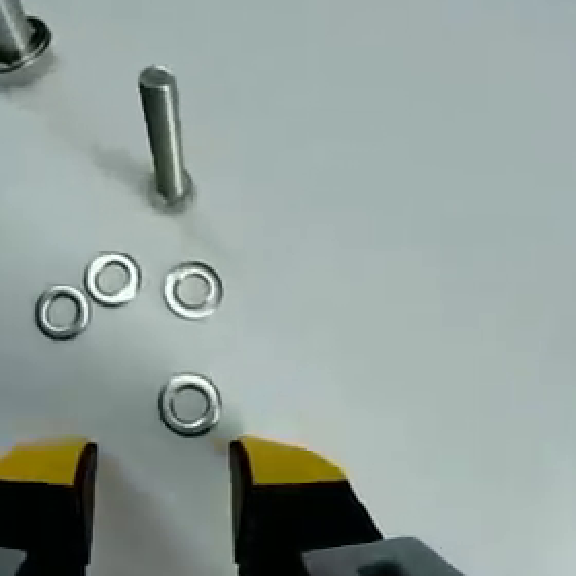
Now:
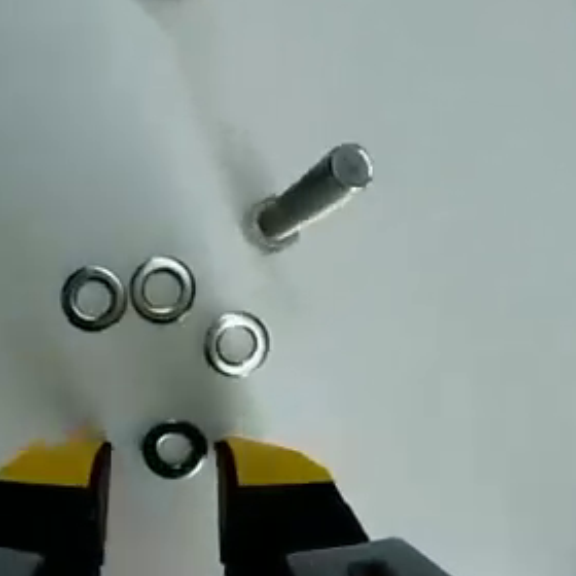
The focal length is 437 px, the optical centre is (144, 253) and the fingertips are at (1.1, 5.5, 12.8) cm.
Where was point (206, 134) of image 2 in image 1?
[93, 158]
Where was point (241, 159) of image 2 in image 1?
[127, 161]
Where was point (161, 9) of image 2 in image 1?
[24, 95]
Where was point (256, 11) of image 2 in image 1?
[95, 64]
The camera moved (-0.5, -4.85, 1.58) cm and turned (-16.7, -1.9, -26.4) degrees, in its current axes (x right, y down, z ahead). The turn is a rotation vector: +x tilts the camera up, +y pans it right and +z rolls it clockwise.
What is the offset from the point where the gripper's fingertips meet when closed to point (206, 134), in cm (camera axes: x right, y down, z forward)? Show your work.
Same point in image 1: (93, 158)
Lens distortion: small
Without the rotation = (93, 158) rotated by (16.7, 1.9, 26.4) degrees = (186, 5)
Disparity in y = 5 - 134 = -129 px
Pixels from centre = 5 - 253 = -248 px
Depth = (focal length × move down - pixels from centre × move ahead) / disparity = (437 × (-4.85) - (-248) × 1.58) / (-129) = (-2119.45 - (-391.84)) / (-129) = -1727.61 / (-129) = 13.4 cm
Right of the camera ≈ 2.0 cm
Down from the camera ≈ -3.8 cm
Offset = (right, down, depth) - fingertips = (2.0, -3.8, 13.4) - (1.1, 5.5, 12.8) = (0.9, -9.3, 0.6) cm
Between the fingers? no
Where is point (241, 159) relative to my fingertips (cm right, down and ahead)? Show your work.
Same point in image 1: (127, 161)
Lens distortion: small
Without the rotation = (127, 161) rotated by (16.7, 1.9, 26.4) degrees = (219, 25)
Disparity in y = 25 - 159 = -134 px
Pixels from centre = 25 - 253 = -228 px
Depth = (focal length × move down - pixels from centre × move ahead) / disparity = (437 × (-4.85) - (-228) × 1.58) / (-134) = (-2119.45 - (-360.24)) / (-134) = -1759.21 / (-134) = 13.1 cm
Right of the camera = (x - centre x) × depth / focal length = (241 - 144) × 13.1 / 437 = 2.9 cm
Down from the camera = (y - centre y) × depth / focal length = (159 - 253) × 13.1 / 437 = -2.8 cm
Offset = (right, down, depth) - fingertips = (2.9, -2.8, 13.1) - (1.1, 5.5, 12.8) = (1.8, -8.3, 0.3) cm
Between the fingers? no
